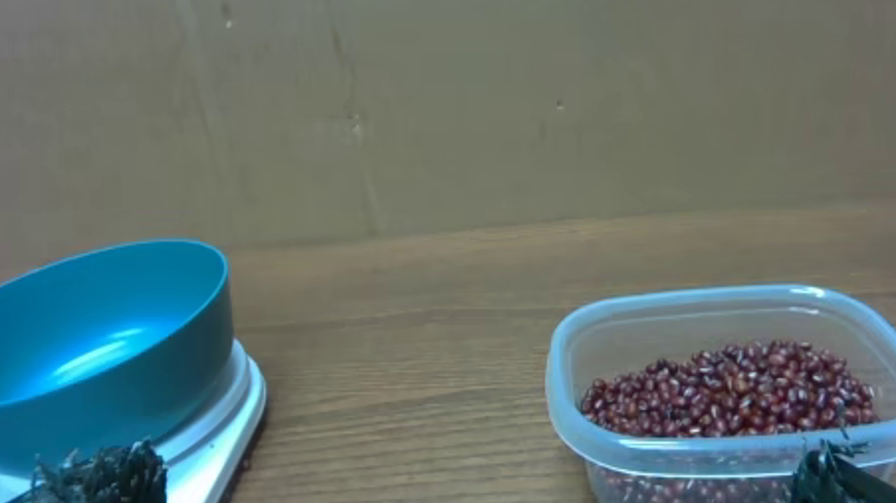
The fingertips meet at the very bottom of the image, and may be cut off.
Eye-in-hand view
Would the gripper have to move left or right to meet the white scale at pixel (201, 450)? Use a full sentence.
To bring the tool in line with the white scale, nudge it left.

For the blue bowl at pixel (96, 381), what's the left/right correction for the gripper? Use a full sentence.
The lateral shift required before the jaws line up with the blue bowl is 18 cm left.

remaining gripper advance to the blue bowl? Use a full sentence.
Only counting the approach direction, the blue bowl is forward of the fingertip plane by 17 cm.

Along the approach direction, how far is the white scale past the fingertips? Use a full sentence.
Looking down the gripper's axis, the fingertips are behind the white scale by 20 cm.

